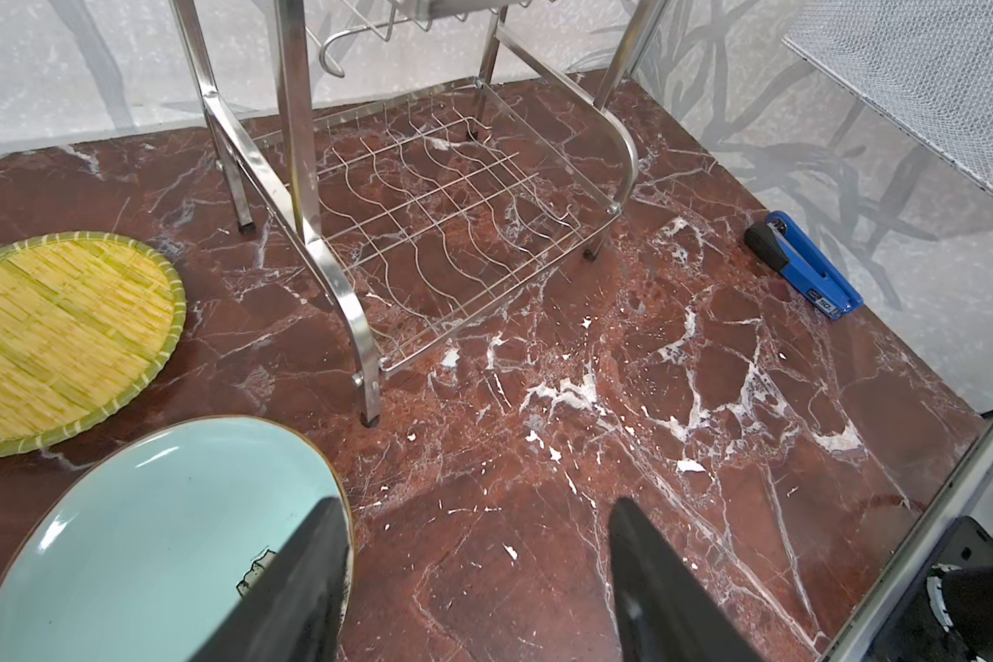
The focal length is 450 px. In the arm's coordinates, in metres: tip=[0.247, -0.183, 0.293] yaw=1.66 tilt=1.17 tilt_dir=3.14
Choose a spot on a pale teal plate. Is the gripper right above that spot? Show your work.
Pale teal plate: pixel (155, 537)
Where the gripper would land: (387, 629)
Offset right in the picture ≈ -0.160 m
Offset up in the picture ≈ 0.045 m
Picture right, in the arm's axes = (cos(yaw), sin(yaw)) = (cos(1.66), sin(1.66)) = (-0.089, 0.996)
Picture up, in the arm's axes = (-sin(yaw), cos(yaw)) = (-0.996, -0.089)
Move = offset right * picture right + offset up * picture up = -0.160 * (-0.089, 0.996) + 0.045 * (-0.996, -0.089) = (-0.031, -0.163) m
Target = tip + move = (0.247, -0.183) + (-0.031, -0.163) = (0.216, -0.346) m
Distance to move = sqrt((-0.031)^2 + (-0.163)^2) = 0.166 m
Lined up (within 0.02 m)? 0.166 >= 0.02, so no
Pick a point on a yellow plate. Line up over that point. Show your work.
Yellow plate: pixel (29, 333)
Where the gripper would land: (387, 629)
Offset right in the picture ≈ -0.299 m
Offset up in the picture ≈ 0.171 m
Picture right, in the arm's axes = (cos(yaw), sin(yaw)) = (cos(1.66), sin(1.66)) = (-0.089, 0.996)
Picture up, in the arm's axes = (-sin(yaw), cos(yaw)) = (-0.996, -0.089)
Move = offset right * picture right + offset up * picture up = -0.299 * (-0.089, 0.996) + 0.171 * (-0.996, -0.089) = (-0.144, -0.313) m
Target = tip + move = (0.247, -0.183) + (-0.144, -0.313) = (0.103, -0.496) m
Distance to move = sqrt((-0.144)^2 + (-0.313)^2) = 0.345 m
Lined up before moving (within 0.02 m)? 0.345 >= 0.02, so no
